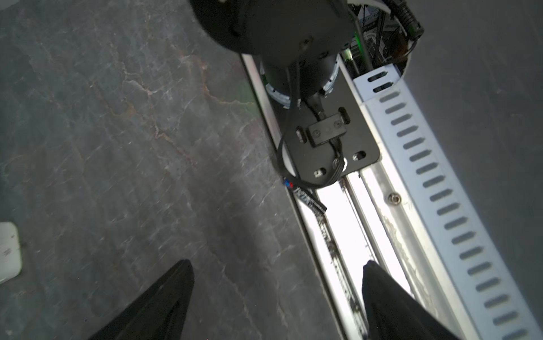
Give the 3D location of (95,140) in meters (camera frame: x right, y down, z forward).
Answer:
(-0.196, -0.024, 0.207)

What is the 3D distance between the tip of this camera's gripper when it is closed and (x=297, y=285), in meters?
0.079

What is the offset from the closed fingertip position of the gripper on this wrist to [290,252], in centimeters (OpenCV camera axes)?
(1.4, 1.9, 6.8)

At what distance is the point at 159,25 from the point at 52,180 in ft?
0.653

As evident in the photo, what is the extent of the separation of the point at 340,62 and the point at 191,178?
17.6 centimetres

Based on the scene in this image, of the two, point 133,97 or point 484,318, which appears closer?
point 484,318

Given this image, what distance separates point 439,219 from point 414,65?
0.125m

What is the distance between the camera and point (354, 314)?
0.149 meters

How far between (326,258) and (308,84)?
133mm

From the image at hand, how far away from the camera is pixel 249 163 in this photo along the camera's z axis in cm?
17.9

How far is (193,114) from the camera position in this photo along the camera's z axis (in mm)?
195

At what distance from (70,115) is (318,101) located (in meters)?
0.276

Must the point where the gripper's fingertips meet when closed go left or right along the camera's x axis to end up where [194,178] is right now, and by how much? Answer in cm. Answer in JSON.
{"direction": "left", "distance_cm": 7.7}

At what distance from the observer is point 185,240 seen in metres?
0.176

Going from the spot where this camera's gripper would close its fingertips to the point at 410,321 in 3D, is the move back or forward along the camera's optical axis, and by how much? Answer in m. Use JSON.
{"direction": "back", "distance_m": 0.033}

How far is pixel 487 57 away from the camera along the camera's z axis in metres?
0.162

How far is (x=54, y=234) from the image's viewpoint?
7.69 inches

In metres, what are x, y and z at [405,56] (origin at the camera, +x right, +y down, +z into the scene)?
(0.115, -0.089, 0.167)

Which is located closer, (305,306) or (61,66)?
(305,306)

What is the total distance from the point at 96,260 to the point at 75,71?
0.673ft

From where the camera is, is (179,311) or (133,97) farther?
(133,97)

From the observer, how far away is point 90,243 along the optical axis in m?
0.188

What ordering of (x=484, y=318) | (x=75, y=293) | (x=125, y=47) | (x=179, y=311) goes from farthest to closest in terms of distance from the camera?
(x=125, y=47) > (x=75, y=293) > (x=484, y=318) > (x=179, y=311)

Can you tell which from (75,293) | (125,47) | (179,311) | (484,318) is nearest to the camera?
(179,311)

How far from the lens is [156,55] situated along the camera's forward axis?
0.213 meters

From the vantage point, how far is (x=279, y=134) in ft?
0.587

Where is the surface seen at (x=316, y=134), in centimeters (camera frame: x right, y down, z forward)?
(3.5, -2.3, 15.8)
